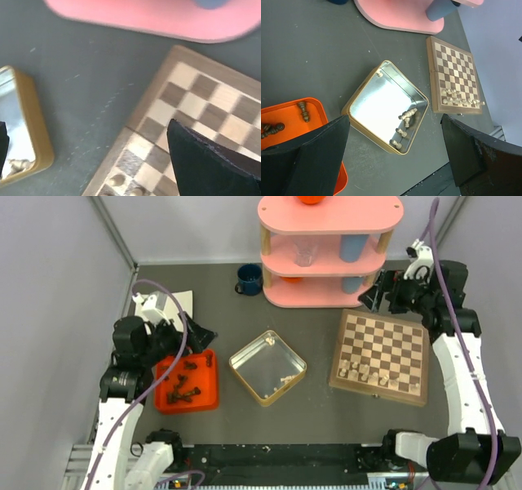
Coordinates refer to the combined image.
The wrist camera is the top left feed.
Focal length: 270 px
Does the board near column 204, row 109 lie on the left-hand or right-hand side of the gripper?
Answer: right
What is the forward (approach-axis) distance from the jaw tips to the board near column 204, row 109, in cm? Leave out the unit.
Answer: 13.3
